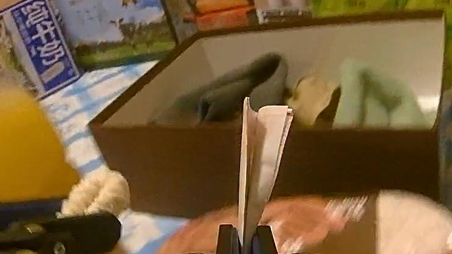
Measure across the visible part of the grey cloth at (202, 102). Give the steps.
Real size ~ 16.9 cm
Opposite edges: (153, 119), (287, 74)
Apparent size = sqrt((287 - 153)**2 + (119 - 74)**2) = 141 px
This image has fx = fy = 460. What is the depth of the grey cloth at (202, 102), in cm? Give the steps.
Depth = focal length * real size / apparent size = 460 * 16.9 / 141 = 55.1 cm
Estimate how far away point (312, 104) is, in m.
0.496
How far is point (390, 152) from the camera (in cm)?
31.1
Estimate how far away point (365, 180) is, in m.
0.331
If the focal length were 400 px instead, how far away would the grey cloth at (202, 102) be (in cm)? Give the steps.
Depth = focal length * real size / apparent size = 400 * 16.9 / 141 = 47.9 cm
